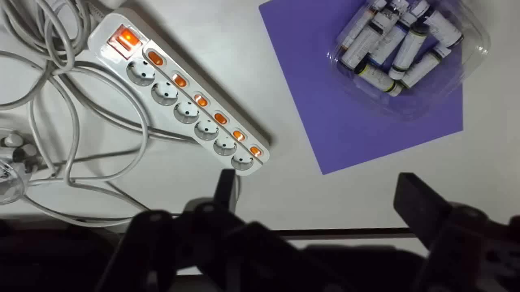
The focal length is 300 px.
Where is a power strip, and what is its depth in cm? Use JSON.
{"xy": [192, 112], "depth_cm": 47.5}
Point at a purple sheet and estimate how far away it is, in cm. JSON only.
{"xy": [354, 135], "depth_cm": 53.7}
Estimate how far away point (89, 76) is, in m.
0.46
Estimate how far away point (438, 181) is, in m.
0.61
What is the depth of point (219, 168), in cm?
57.1
